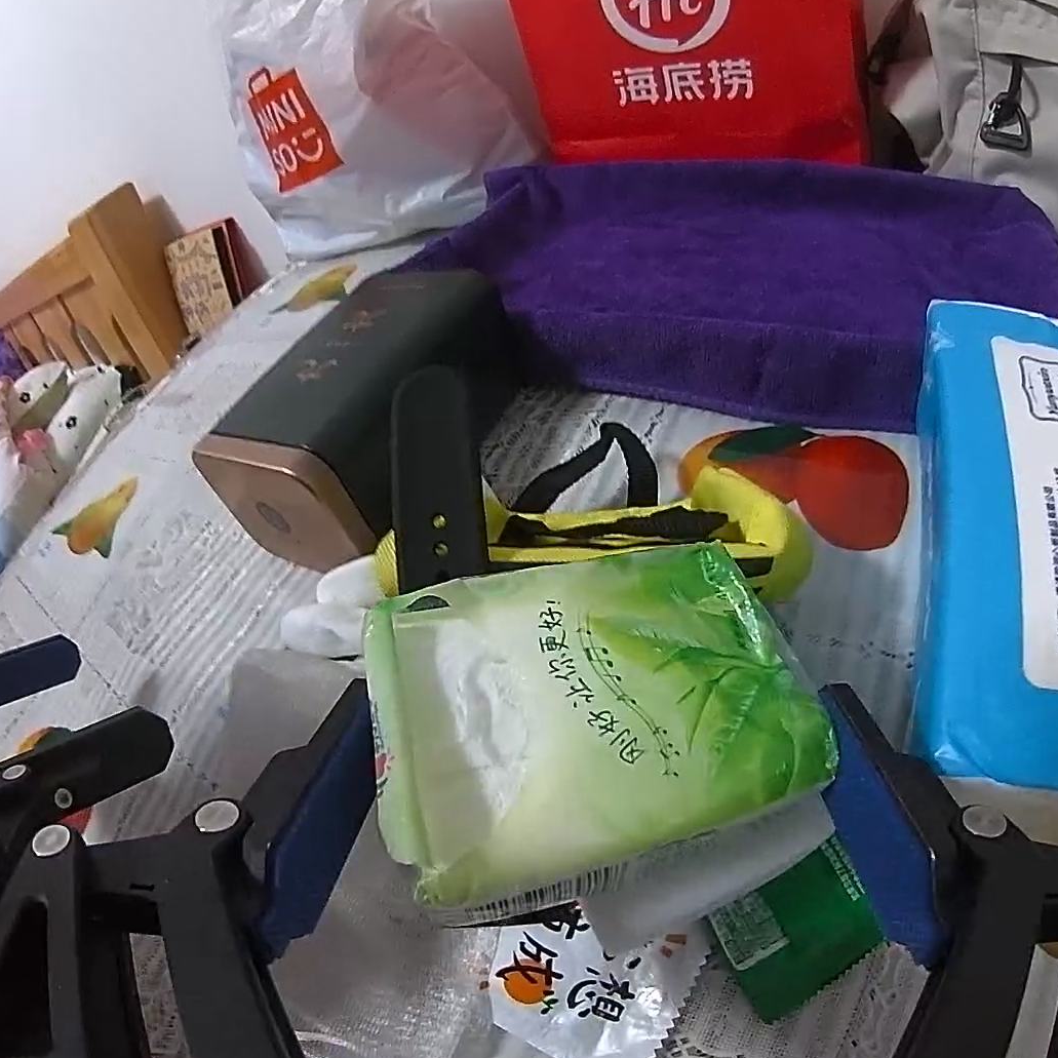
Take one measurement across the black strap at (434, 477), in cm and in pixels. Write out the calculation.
Physical span ≈ 2.0 cm
Edge pixels: (391, 482), (479, 472)
Span in pixels = √((479 − 391)² + (482 − 472)²) = 89 px
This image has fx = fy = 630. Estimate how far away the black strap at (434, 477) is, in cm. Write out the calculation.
Depth = focal length × physical span / span in pixels = 630 × 2.0 / 89 = 14.2 cm
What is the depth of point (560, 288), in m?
0.335
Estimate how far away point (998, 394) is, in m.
0.145
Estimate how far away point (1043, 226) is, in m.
0.250
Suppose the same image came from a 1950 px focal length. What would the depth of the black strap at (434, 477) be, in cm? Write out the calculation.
Depth = focal length × physical span / span in pixels = 1950 × 2.0 / 89 = 43.8 cm
